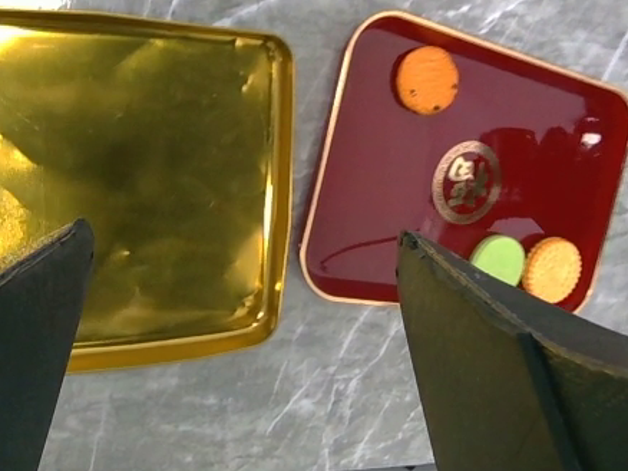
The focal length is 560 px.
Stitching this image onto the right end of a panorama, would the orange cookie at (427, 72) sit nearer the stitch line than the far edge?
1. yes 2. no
2
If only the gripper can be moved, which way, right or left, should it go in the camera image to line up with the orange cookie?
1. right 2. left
1
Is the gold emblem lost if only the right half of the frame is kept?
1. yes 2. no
2
